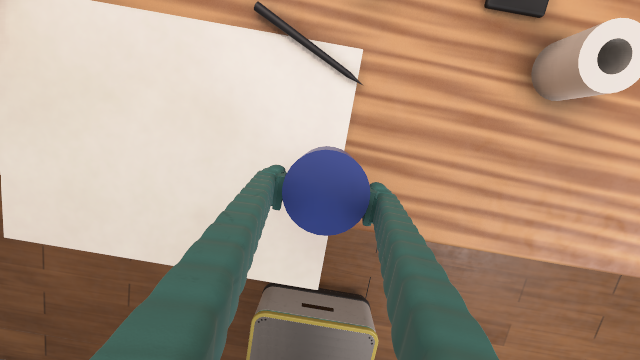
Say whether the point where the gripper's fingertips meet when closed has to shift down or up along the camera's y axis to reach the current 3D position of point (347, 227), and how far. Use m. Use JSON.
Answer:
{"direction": "down", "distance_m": 0.033}

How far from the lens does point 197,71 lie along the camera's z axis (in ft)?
1.326

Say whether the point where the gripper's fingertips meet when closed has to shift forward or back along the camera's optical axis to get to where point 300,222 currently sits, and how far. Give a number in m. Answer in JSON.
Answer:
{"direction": "back", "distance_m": 0.038}

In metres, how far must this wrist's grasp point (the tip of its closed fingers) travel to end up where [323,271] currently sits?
1.061

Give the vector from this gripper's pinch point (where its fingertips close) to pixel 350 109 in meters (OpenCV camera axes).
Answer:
(0.044, -0.131, 0.108)

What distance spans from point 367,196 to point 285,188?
8.4 cm

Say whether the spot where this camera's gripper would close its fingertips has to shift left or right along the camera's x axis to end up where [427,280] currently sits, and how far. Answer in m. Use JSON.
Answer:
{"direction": "right", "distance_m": 0.041}

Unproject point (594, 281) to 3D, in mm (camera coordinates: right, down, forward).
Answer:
(1351, 500, 1250)

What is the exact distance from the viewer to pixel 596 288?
125.7 cm

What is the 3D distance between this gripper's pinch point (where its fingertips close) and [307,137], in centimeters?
14.8

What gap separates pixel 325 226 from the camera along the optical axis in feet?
0.869

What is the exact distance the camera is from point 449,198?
17.17 inches

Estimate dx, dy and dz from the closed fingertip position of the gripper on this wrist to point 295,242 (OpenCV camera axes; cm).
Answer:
(-4.9, 9.5, 15.0)

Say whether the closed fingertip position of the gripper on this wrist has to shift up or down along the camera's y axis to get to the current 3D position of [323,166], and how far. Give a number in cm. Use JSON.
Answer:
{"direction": "up", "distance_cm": 3.0}

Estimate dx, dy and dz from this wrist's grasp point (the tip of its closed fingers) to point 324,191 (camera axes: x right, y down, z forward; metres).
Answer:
(-0.001, -0.005, -0.044)

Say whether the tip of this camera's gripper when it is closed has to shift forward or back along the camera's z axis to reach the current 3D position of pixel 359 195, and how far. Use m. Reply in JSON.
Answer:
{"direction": "back", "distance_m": 0.045}

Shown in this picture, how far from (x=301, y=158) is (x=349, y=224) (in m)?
0.084

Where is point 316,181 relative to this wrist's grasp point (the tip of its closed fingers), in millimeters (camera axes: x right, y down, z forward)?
(-9, -15, -46)

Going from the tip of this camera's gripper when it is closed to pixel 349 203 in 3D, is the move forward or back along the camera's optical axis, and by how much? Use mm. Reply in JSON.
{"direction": "back", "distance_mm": 43}

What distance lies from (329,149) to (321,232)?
8.7cm
